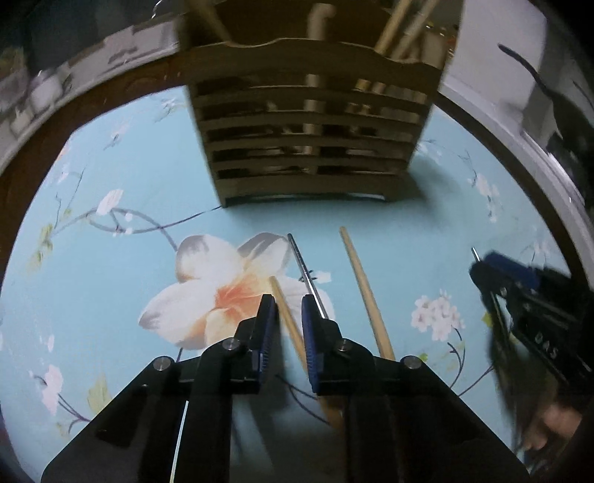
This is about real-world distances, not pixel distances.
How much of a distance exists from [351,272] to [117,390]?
16.8cm

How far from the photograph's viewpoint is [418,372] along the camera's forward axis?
0.06 metres

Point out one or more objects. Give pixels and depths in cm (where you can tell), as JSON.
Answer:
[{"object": "wooden slatted utensil holder", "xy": [311, 142], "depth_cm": 12.8}, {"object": "black pan", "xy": [564, 122]}, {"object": "wooden chopstick", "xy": [286, 316], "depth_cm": 12.4}, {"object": "metal chopstick", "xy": [305, 275], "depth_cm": 13.7}]

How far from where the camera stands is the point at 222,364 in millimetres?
69

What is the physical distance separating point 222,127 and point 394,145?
10.9 centimetres

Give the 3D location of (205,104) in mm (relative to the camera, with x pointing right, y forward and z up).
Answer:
(-43, 100, 74)

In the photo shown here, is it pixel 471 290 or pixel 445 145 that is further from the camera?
pixel 445 145

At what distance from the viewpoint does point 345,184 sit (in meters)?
0.16

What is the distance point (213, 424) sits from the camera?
0.145 ft

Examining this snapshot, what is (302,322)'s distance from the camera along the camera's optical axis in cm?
11.7

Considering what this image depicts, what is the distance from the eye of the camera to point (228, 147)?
126mm

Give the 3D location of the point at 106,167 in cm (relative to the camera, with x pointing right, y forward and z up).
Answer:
(-22.0, 20.5, 9.4)

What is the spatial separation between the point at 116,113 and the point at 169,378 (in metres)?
0.49

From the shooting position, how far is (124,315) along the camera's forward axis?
117 mm

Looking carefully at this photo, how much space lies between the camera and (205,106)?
10.2 cm

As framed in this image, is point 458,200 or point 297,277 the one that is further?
point 458,200

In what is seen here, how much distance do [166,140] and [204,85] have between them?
0.17 m

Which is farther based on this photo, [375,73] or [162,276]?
[162,276]
